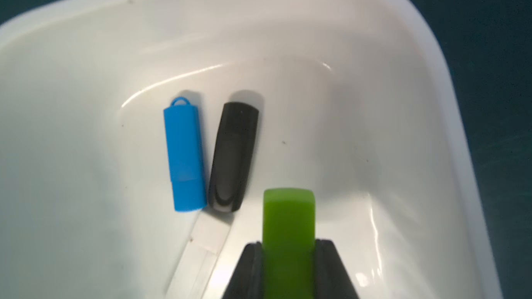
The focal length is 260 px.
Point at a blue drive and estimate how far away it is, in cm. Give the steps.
Location: (181, 115)
Edges: (168, 155), (201, 152)
Span in pixels = √((201 − 168)² + (155 − 152)²) = 33 px
Physical span ≈ 1.7 cm
Depth = focal length × physical span / span in pixels = 260 × 1.7 / 33 = 13.4 cm
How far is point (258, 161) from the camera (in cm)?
14.3
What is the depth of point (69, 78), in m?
0.107
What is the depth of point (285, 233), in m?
0.087
